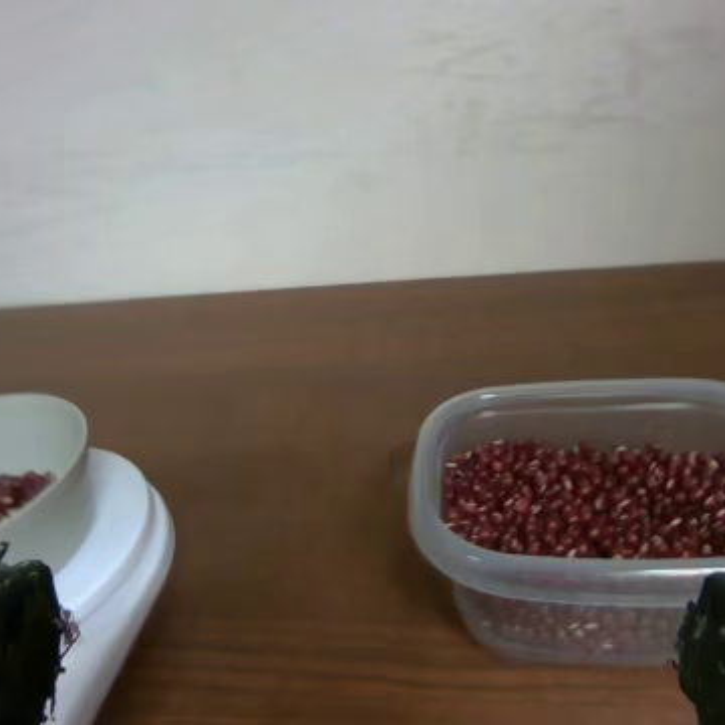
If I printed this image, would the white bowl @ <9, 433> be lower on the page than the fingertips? No.
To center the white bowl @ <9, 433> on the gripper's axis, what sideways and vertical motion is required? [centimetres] 19.3 cm left and 10.2 cm down.
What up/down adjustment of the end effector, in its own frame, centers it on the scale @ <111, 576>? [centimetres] 13.5 cm down.
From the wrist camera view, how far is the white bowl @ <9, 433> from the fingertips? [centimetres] Roughly 30.7 cm.
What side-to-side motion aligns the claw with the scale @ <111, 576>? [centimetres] 12.0 cm left.
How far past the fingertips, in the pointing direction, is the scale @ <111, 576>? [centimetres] Roughly 14.9 cm.
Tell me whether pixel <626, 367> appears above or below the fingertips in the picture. Above.
